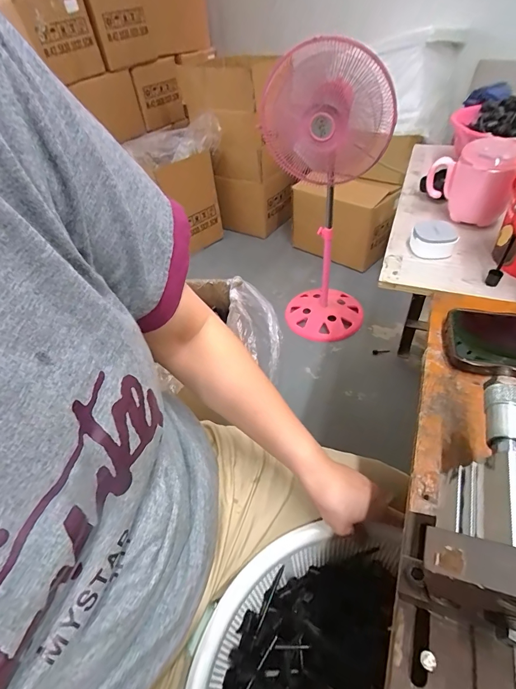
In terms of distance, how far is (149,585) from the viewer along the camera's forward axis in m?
0.23

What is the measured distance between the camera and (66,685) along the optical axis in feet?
0.68

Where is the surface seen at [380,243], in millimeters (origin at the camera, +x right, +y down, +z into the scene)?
(524, -429, 1535)

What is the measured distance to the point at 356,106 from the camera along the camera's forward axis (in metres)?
0.95

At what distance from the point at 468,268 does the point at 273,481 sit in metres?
0.36

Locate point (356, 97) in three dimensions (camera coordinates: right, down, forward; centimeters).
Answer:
(24.7, -62.0, 90.3)

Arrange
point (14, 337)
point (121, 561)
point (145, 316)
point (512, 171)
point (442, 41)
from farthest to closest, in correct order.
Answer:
point (442, 41)
point (512, 171)
point (145, 316)
point (121, 561)
point (14, 337)

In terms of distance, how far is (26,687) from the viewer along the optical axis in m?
0.17

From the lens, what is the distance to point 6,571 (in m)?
0.15

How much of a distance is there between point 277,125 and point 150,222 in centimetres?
86.4

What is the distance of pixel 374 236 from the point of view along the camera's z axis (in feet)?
5.01

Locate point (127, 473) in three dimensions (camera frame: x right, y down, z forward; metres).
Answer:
(-0.072, 0.072, 0.200)

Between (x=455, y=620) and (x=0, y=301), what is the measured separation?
27.6cm

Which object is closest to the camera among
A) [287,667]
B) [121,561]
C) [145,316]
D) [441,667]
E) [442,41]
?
[441,667]

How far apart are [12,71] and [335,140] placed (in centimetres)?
95.6

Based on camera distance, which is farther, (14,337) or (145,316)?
(145,316)

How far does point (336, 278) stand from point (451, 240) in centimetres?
119.6

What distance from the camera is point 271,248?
183.3 cm

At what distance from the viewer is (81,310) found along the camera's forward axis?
177 millimetres

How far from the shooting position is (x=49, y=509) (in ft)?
0.52

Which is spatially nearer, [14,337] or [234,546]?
[14,337]

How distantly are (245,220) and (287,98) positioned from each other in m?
0.96

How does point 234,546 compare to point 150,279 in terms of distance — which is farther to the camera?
point 234,546
